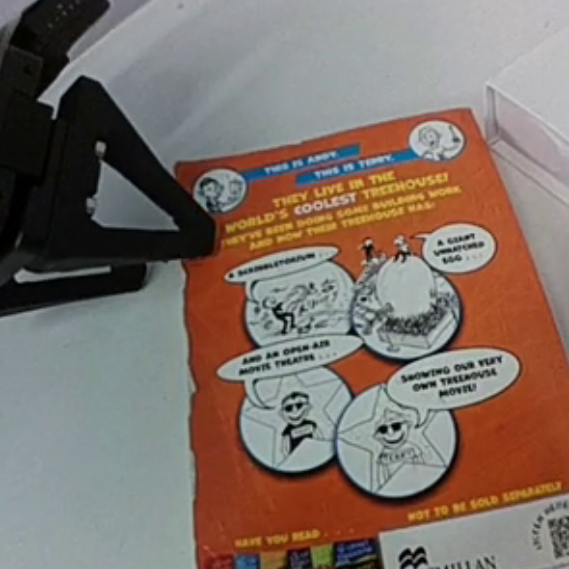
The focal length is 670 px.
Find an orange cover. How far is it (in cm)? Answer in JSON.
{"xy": [398, 479], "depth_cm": 20.2}
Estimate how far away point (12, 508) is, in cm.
27.1
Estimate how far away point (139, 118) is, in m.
0.350
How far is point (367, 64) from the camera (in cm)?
31.7
